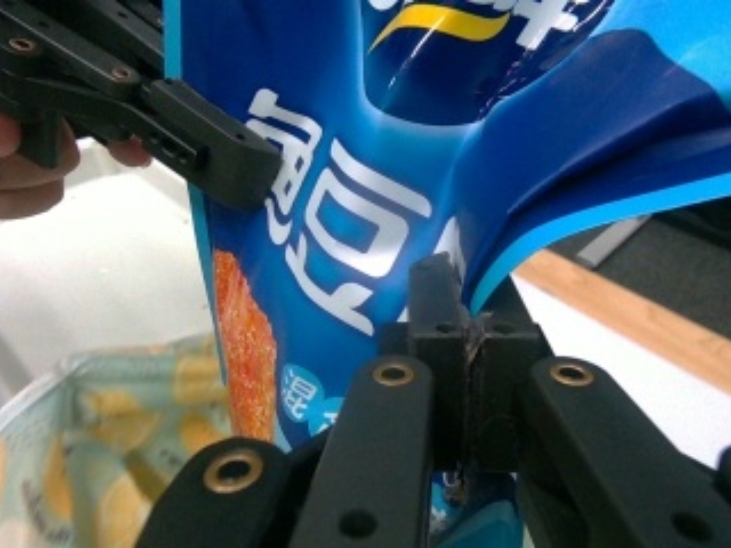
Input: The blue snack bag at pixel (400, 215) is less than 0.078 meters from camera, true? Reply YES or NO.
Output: NO.
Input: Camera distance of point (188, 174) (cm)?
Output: 14.9 centimeters.
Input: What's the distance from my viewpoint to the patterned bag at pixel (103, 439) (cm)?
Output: 24.8 centimeters.
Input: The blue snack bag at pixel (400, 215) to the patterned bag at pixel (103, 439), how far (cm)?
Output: 20.9 centimeters.
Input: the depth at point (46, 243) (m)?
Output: 0.475 meters.
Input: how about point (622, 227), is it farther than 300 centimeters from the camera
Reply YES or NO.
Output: NO.
